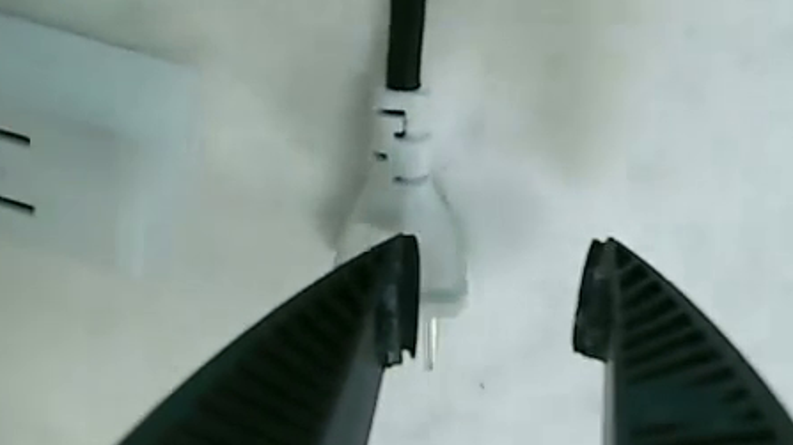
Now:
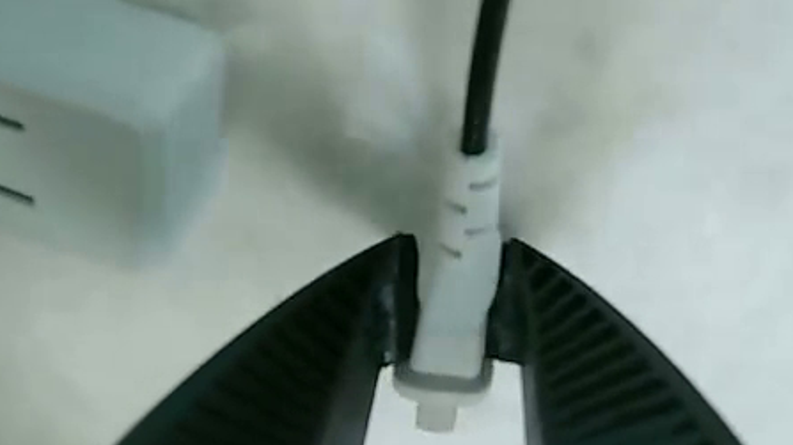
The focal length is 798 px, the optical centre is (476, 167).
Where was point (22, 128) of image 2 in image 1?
[29, 143]
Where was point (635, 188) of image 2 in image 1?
[547, 183]
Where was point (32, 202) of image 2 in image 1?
[33, 211]
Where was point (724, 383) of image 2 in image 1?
hidden
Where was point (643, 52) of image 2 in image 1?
[538, 61]
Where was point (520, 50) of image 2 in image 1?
[438, 66]
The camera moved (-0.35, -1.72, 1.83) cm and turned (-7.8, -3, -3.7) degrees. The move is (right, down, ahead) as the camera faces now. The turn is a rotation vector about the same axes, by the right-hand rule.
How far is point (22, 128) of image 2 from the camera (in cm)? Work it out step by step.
Match in image 1: (29, 143)
Lens distortion: small
With the camera's turn undone = (29, 143) rotated by (7.8, 3, 3.7) degrees = (82, 8)
Disparity in y = 8 - 128 = -120 px
Pixels from centre = 8 - 167 = -159 px
Depth = (focal length × move down - pixels from centre × move ahead) / disparity = (798 × (-1.72) - (-159) × 1.83) / (-120) = (-1372.56 - (-290.97)) / (-120) = -1081.59 / (-120) = 9.0 cm
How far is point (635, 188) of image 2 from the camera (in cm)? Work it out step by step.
Match in image 1: (547, 183)
Lens distortion: small
With the camera's turn undone = (547, 183) rotated by (7.8, 3, 3.7) degrees = (592, 80)
Disparity in y = 80 - 188 = -108 px
Pixels from centre = 80 - 167 = -87 px
Depth = (focal length × move down - pixels from centre × move ahead) / disparity = (798 × (-1.72) - (-87) × 1.83) / (-108) = (-1372.56 - (-159.21)) / (-108) = -1213.35 / (-108) = 11.2 cm
